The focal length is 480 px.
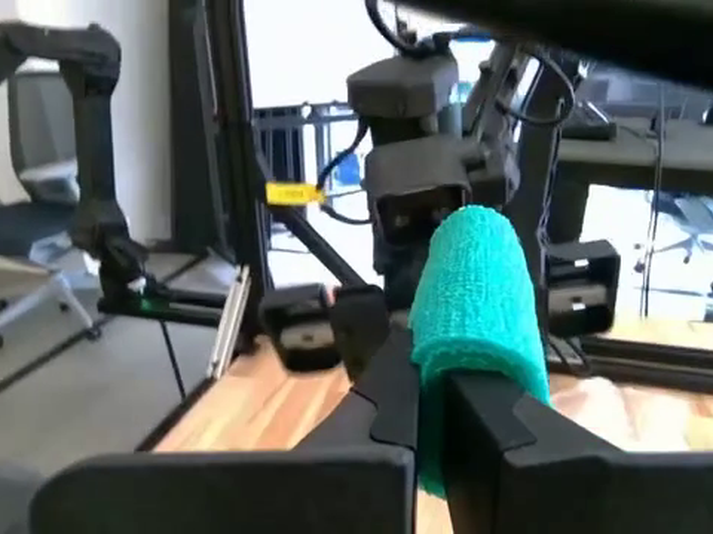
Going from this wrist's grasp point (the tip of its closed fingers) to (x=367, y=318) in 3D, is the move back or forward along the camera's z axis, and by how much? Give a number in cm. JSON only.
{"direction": "forward", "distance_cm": 12.1}

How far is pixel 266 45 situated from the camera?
265.1cm

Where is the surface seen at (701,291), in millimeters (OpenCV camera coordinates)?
(1923, 137, 2549)

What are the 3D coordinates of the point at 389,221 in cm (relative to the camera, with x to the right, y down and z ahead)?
(1.7, -2.2, 23.4)

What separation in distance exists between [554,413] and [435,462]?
0.094 ft

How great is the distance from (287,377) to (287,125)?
249.5 centimetres

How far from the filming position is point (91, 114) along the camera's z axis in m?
0.676

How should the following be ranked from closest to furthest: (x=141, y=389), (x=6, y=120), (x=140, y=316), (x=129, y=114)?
1. (x=140, y=316)
2. (x=141, y=389)
3. (x=6, y=120)
4. (x=129, y=114)

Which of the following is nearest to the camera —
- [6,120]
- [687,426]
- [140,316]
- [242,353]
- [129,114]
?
[687,426]

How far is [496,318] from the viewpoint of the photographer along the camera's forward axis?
0.090 m

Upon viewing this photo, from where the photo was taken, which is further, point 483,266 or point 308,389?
point 308,389

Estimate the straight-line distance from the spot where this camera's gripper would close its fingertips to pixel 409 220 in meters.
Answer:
0.132

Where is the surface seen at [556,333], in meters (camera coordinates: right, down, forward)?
(0.110, 0.036, 0.257)

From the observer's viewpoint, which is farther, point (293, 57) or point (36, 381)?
point (293, 57)

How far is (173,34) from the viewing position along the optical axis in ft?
8.727

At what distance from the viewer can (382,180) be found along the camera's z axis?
225mm

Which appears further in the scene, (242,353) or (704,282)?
(704,282)

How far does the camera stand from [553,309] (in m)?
0.249

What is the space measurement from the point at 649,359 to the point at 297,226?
1.609 ft

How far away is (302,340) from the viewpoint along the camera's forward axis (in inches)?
10.40

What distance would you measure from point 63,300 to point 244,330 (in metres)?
2.028

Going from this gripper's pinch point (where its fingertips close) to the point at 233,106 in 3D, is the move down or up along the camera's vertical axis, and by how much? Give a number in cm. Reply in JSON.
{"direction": "up", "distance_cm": 21.3}

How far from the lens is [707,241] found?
2.679m

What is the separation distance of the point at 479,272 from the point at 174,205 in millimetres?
3174

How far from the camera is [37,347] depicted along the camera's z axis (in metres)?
2.128

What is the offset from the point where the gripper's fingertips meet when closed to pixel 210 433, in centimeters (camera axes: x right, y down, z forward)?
(-17.4, 16.2, 41.6)

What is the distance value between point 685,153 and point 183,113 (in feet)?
8.455
